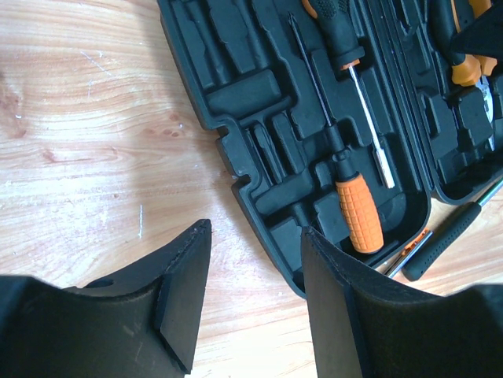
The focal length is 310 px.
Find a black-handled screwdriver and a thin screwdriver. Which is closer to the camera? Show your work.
Black-handled screwdriver: pixel (457, 224), depth: about 29.5 cm
Thin screwdriver: pixel (331, 13), depth: about 20.9 cm
Compare the depths: 20.9 < 29.5
Answer: thin screwdriver
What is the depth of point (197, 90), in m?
0.178
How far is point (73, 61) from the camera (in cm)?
18.2
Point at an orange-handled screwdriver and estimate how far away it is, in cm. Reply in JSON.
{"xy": [358, 208], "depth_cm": 22.8}
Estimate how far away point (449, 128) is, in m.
0.260
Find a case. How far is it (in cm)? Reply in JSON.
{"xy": [244, 71], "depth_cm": 19.3}
